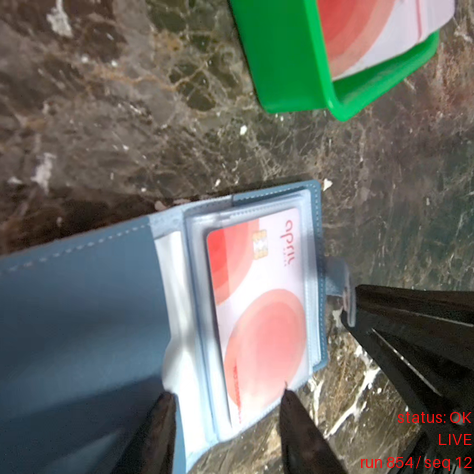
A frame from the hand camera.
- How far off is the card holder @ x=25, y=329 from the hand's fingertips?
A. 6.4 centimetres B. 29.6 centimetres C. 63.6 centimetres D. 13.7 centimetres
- A
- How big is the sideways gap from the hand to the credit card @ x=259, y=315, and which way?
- Right by 1.5 centimetres.
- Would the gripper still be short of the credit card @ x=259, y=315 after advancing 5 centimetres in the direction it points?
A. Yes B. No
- B
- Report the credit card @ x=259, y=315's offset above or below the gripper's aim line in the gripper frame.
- Up by 0.7 centimetres.
